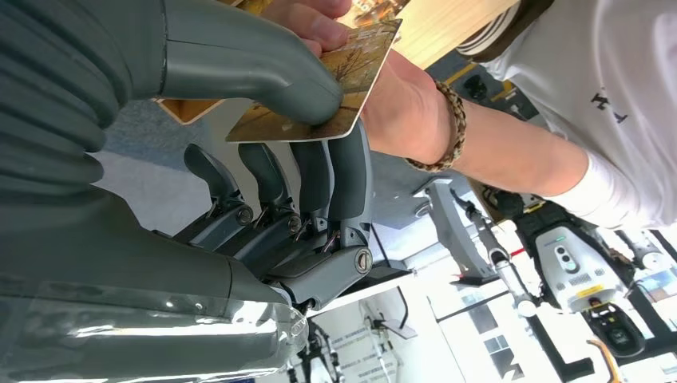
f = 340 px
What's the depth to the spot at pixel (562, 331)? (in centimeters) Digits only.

436

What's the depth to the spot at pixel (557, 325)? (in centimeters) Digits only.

440

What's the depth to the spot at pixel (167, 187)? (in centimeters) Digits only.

184

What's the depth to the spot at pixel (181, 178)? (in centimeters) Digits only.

181

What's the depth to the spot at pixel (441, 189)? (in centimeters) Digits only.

298

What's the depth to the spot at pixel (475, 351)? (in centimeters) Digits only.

476

